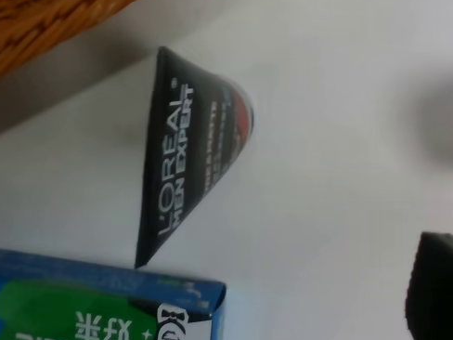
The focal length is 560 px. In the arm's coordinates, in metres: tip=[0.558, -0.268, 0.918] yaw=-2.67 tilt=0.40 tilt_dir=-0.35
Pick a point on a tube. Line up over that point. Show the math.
Tube: at (186, 153)
Going straight down, the gripper lands at: (276, 160)
Offset right in the picture ≈ -0.024 m
Offset up in the picture ≈ 0.016 m
Picture right, in the arm's axes = (cos(yaw), sin(yaw)) = (cos(-2.67), sin(-2.67)) = (-0.891, -0.454)
Picture up, in the arm's axes = (-sin(yaw), cos(yaw)) = (0.454, -0.891)
Move = offset right * picture right + offset up * picture up = -0.024 * (-0.891, -0.454) + 0.016 * (0.454, -0.891) = (0.029, -0.003) m
New position = tip + move = (0.558, -0.268) + (0.029, -0.003) = (0.587, -0.271) m
Distance to move = sqrt(0.029^2 + (-0.003)^2) = 0.029 m
Lined up before the move (within 0.02 m)? 0.029 >= 0.02, so no
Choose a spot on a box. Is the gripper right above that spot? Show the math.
Box: at (78, 313)
Going straight down, the gripper lands at: (276, 160)
Offset right in the picture ≈ -0.101 m
Offset up in the picture ≈ -0.081 m
Picture right, in the arm's axes = (cos(yaw), sin(yaw)) = (cos(-2.67), sin(-2.67)) = (-0.891, -0.454)
Picture up, in the arm's axes = (-sin(yaw), cos(yaw)) = (0.454, -0.891)
Move = offset right * picture right + offset up * picture up = -0.101 * (-0.891, -0.454) + (-0.081) * (0.454, -0.891) = (0.053, 0.118) m
New position = tip + move = (0.558, -0.268) + (0.053, 0.118) = (0.611, -0.150) m
Distance to move = sqrt(0.053^2 + 0.118^2) = 0.129 m
Lined up (within 0.02 m)? 0.129 >= 0.02, so no
